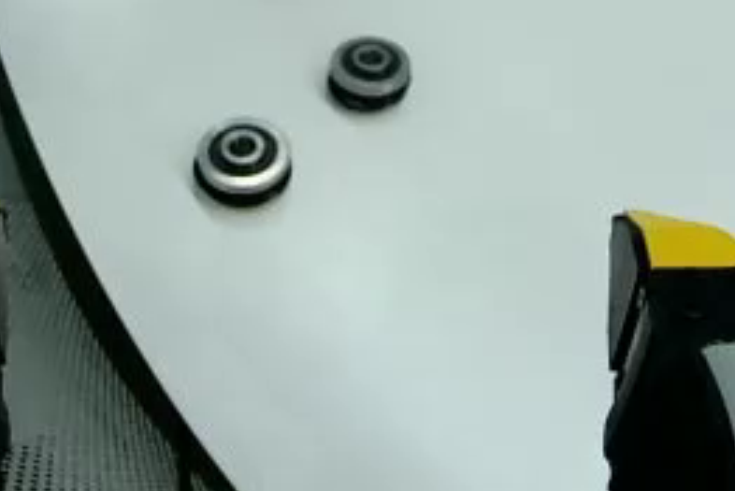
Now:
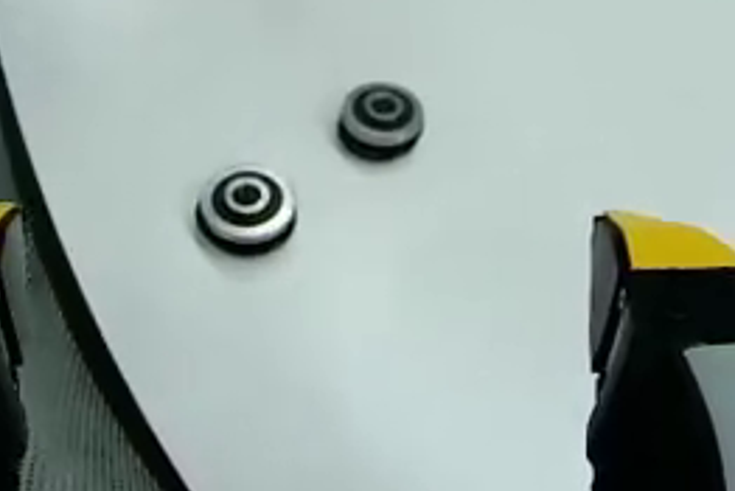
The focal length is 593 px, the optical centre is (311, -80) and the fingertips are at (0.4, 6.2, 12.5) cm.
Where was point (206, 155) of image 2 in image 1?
[200, 111]
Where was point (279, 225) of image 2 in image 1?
[275, 175]
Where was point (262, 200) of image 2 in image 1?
[257, 151]
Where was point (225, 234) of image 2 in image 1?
[222, 185]
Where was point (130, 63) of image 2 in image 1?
[122, 31]
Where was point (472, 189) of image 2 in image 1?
[462, 140]
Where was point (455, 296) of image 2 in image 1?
[450, 242]
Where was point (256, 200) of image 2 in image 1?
[251, 151]
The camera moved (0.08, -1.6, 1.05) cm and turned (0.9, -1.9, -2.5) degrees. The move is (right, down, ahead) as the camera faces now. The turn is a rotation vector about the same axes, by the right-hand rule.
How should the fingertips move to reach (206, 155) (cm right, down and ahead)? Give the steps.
Match in image 1: (200, 111)
Lens distortion: too large to triangulate
Estimated depth ≈ 27.6 cm
Right of the camera ≈ -5.2 cm
Down from the camera ≈ 11.7 cm
Offset = (right, down, depth) - fingertips = (-5.2, 11.7, 27.6) - (0.4, 6.2, 12.5) = (-5.6, 5.5, 15.1) cm
Between the fingers? no
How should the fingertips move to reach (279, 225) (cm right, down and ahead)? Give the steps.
Match in image 1: (275, 175)
Lens distortion: too large to triangulate
Estimated depth ≈ 22.4 cm
Right of the camera ≈ -1.3 cm
Down from the camera ≈ 12.7 cm
Offset = (right, down, depth) - fingertips = (-1.3, 12.7, 22.4) - (0.4, 6.2, 12.5) = (-1.7, 6.5, 9.9) cm
Between the fingers? no
